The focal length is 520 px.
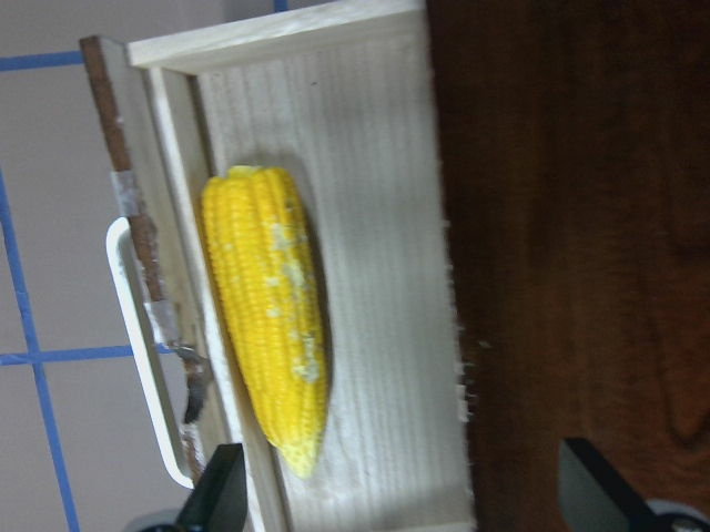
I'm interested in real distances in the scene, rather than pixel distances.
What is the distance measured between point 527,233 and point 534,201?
0.55 inches

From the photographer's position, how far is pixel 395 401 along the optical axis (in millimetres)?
324

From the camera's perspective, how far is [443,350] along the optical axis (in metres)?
0.31

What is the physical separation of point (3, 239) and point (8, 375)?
125mm

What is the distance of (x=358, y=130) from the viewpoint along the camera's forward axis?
0.28 m

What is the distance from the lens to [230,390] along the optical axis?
27.8 cm

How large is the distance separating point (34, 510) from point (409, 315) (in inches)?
17.50

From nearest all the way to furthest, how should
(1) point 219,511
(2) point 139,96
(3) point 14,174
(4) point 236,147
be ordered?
(1) point 219,511
(2) point 139,96
(4) point 236,147
(3) point 14,174

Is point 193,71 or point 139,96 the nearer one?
point 139,96

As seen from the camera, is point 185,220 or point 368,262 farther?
point 368,262

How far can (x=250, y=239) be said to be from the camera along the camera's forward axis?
0.855 feet

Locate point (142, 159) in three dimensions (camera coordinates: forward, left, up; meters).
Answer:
(0.227, 0.097, 0.046)

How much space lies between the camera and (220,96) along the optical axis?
27.1 centimetres

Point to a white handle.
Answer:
(150, 367)

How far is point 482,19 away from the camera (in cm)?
19.6

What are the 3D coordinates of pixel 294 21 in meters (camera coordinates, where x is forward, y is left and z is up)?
(0.218, 0.029, 0.102)

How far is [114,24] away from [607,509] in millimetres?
427

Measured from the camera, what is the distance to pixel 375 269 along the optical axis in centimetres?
29.9
